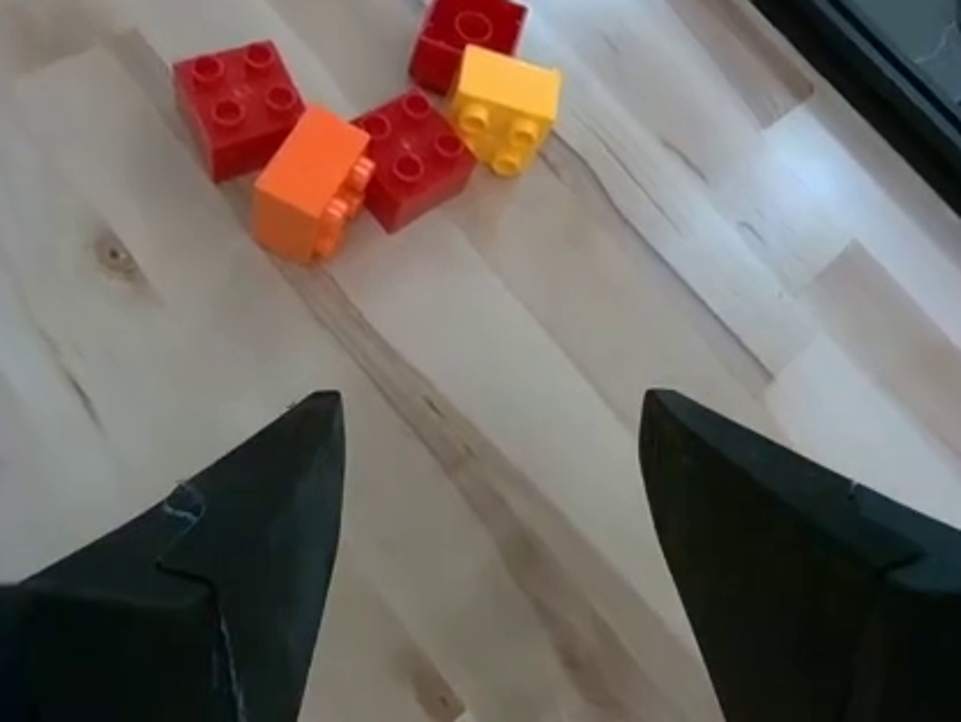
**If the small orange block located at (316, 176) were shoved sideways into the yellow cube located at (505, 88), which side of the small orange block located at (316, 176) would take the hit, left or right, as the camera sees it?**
right

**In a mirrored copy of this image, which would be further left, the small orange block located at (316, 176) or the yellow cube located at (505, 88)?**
the yellow cube

